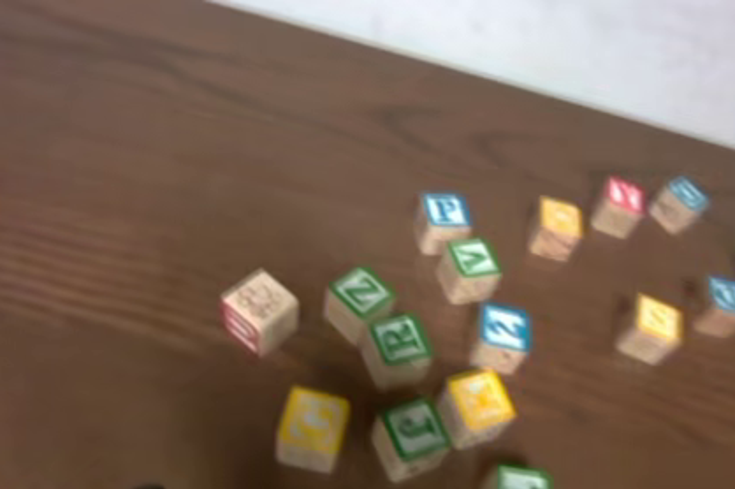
**Which way, left or right, would the blue-faced cube near 443,222 travel in the picture if someone kicked it straight at the block near 259,305?**
Left

**If the block near 259,305 slid into the blue-faced cube near 443,222, which way would the blue-faced cube near 443,222 get knocked from the camera's view, right or left?**
Right

